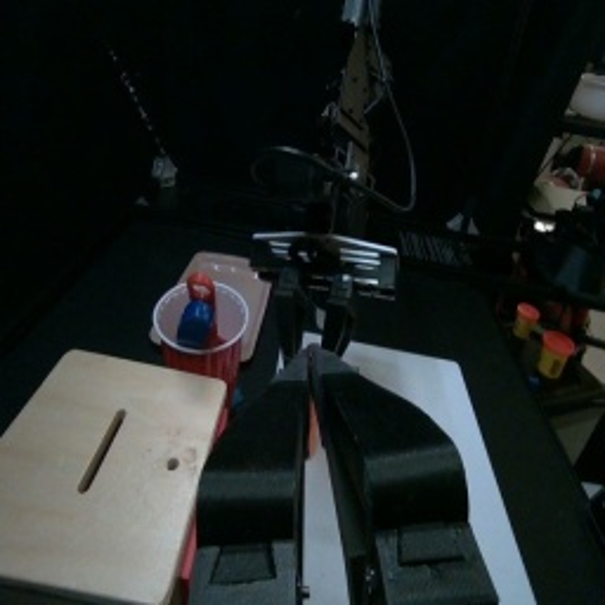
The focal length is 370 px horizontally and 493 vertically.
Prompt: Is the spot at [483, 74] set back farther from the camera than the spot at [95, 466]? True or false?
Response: true

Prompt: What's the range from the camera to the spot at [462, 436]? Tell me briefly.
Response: About 46.3 centimeters from the camera.

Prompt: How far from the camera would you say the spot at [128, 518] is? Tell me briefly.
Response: Close to 23.8 centimeters.

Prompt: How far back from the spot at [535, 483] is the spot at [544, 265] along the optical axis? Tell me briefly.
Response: by 33.1 centimeters

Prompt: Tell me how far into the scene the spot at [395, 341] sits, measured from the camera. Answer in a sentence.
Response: The spot at [395, 341] sits about 57.7 centimeters away.

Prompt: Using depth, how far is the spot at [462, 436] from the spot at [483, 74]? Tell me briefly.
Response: Somewhere around 60.1 centimeters.

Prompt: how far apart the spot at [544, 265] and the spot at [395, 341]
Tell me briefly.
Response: About 41.7 centimeters.

